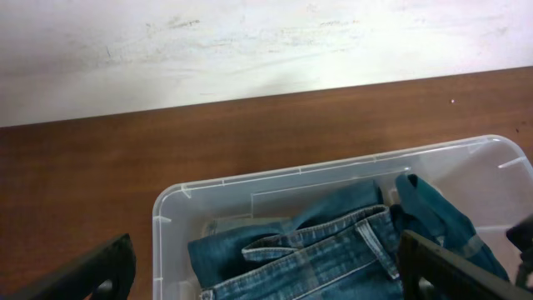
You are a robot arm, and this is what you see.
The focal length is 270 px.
How far away does the container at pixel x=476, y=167 sit from the point where this was shot? Measure in inches.
12.6
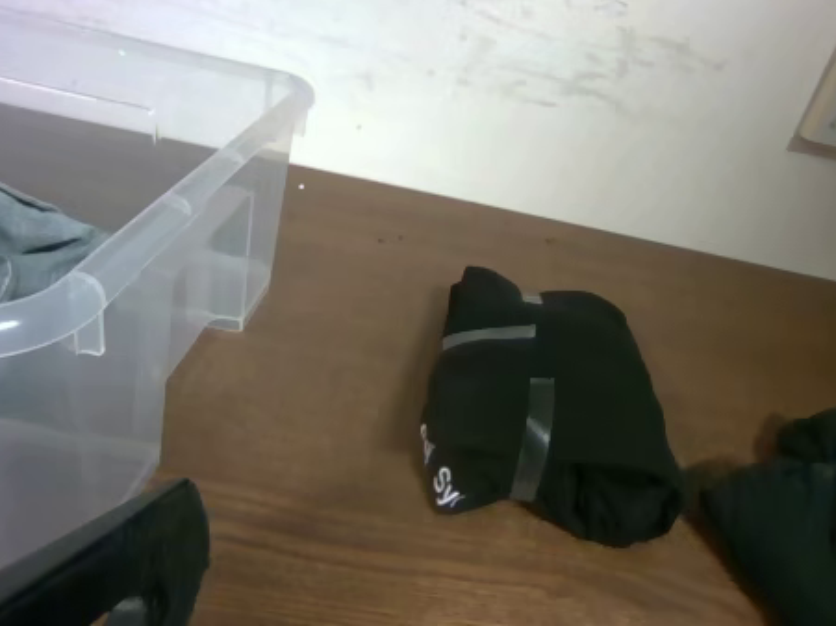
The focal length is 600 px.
How far away does the container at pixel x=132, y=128 sit from the point where this was shot? Measure in inches.
15.1
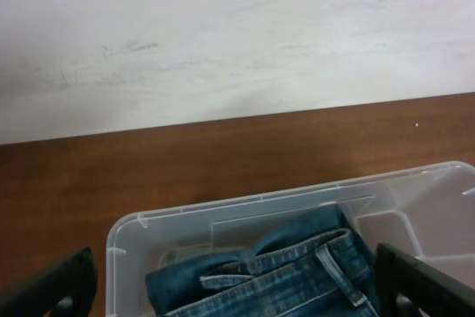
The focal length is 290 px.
How far away does the container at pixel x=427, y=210 sit from the point where this was shot? Measure in inches.
14.4
